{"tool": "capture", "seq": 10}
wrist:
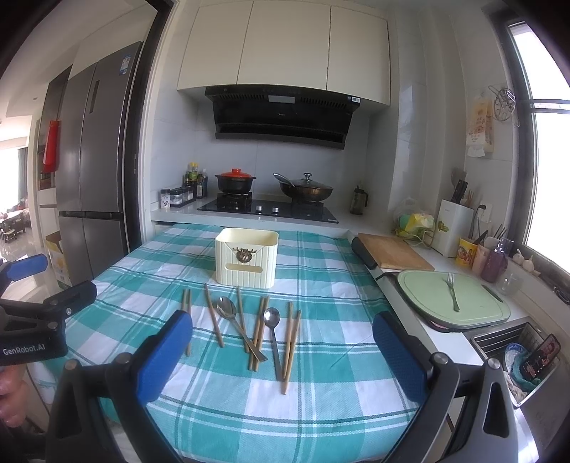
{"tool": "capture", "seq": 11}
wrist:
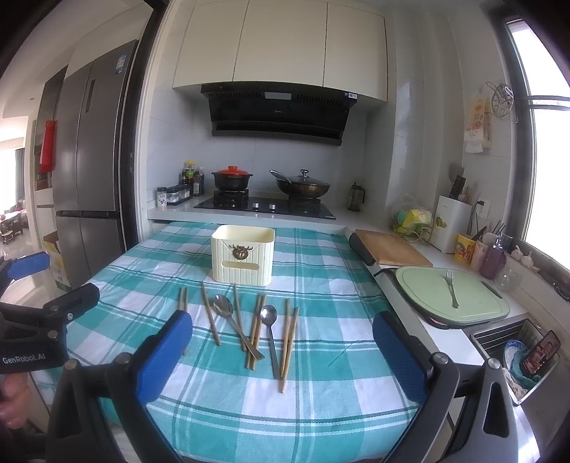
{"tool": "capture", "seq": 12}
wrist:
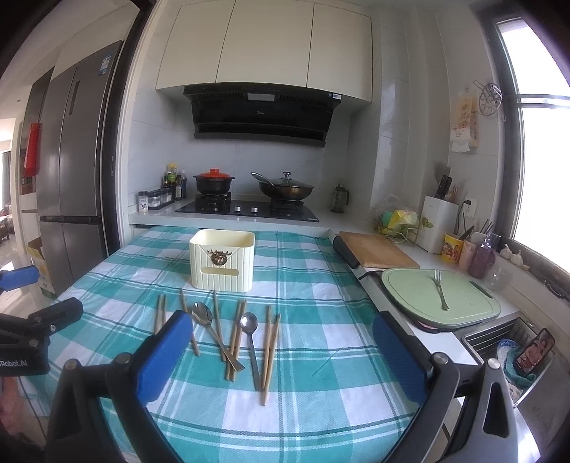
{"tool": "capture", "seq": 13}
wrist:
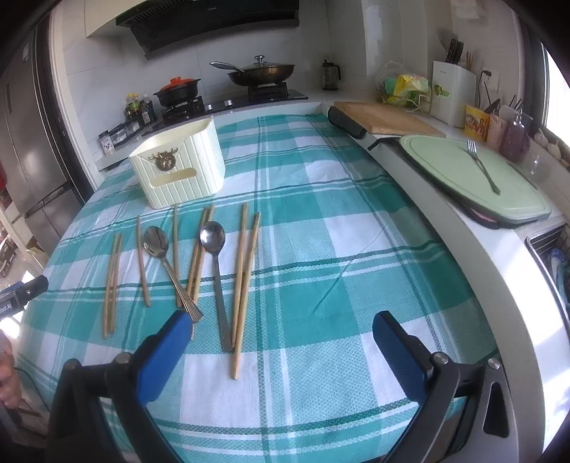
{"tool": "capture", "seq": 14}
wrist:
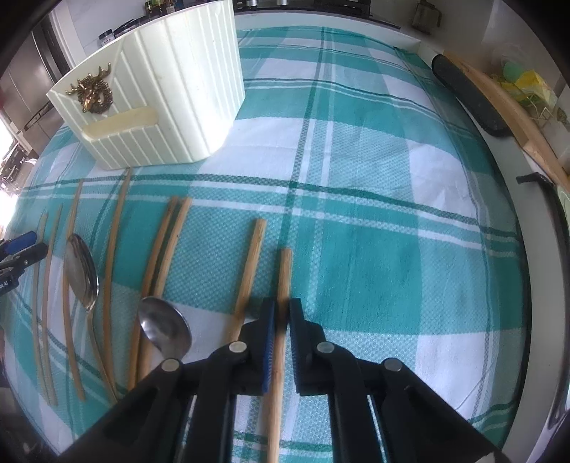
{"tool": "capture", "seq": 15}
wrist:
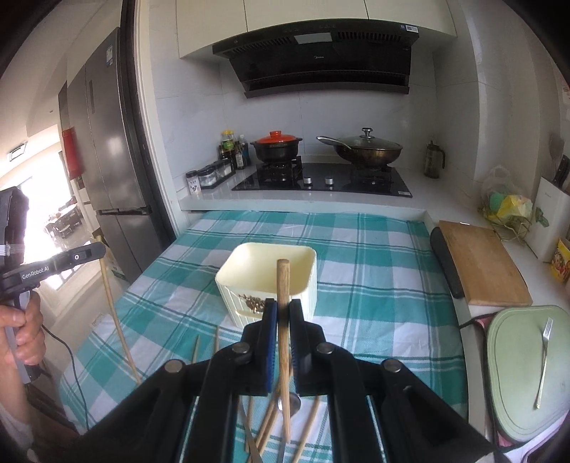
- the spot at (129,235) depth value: 116 cm
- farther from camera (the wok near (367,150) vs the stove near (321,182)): the stove
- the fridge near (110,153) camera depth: 82 cm
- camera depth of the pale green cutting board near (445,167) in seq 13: 26 cm
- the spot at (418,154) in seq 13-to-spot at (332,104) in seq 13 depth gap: 35 cm
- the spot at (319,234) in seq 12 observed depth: 101 cm
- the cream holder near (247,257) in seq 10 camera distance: 54 cm
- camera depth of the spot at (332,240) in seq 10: 100 cm
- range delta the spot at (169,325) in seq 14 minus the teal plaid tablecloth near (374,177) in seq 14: -5 cm
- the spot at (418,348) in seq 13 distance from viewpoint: 7 cm
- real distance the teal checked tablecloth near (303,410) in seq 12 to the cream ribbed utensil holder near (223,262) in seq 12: 37 cm
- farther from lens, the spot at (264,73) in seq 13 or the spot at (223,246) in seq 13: the spot at (264,73) in seq 13
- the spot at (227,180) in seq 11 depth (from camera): 118 cm
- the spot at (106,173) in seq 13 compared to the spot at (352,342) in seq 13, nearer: the spot at (352,342) in seq 13
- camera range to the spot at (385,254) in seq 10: 68 cm
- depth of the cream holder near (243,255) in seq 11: 54 cm
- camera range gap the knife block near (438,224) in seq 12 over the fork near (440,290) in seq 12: 31 cm
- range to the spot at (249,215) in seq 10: 107 cm
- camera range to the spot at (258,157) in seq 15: 99 cm
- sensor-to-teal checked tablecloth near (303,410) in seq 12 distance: 25 cm
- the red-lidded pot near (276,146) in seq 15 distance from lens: 90 cm
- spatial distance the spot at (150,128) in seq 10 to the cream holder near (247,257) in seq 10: 89 cm
